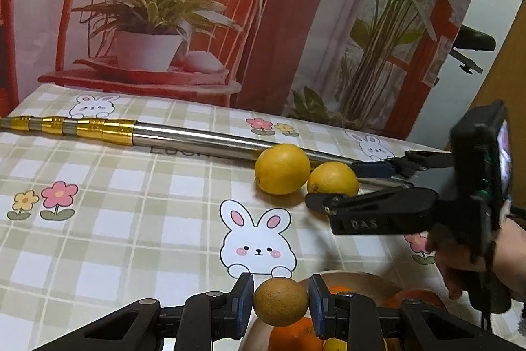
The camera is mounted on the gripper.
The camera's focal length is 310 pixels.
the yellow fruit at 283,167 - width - 6.0 cm.
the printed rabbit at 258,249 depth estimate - 28.1 cm.
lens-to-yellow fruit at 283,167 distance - 31.2 cm.
